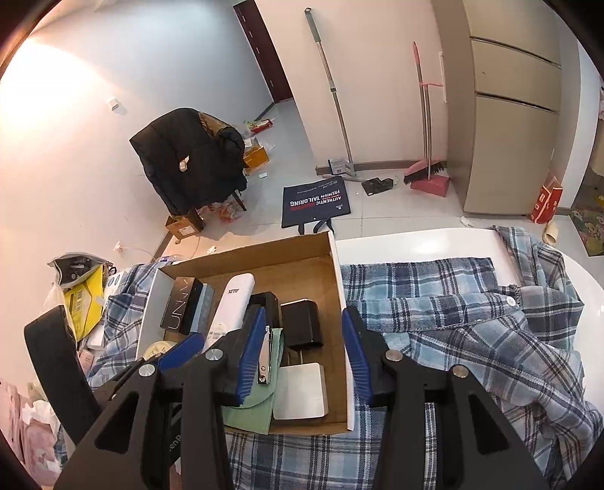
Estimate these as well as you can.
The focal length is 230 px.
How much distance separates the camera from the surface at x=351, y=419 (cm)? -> I'd estimate 12.6 cm.
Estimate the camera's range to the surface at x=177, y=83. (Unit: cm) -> 163.8 cm or so.
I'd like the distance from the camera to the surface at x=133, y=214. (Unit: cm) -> I'd estimate 143.9 cm.
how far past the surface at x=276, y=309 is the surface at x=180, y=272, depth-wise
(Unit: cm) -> The surface at x=180, y=272 is farther by 5.3 cm.
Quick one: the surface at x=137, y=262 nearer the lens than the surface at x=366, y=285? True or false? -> false
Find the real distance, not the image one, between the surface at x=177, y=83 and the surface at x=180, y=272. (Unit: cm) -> ~245.5 cm
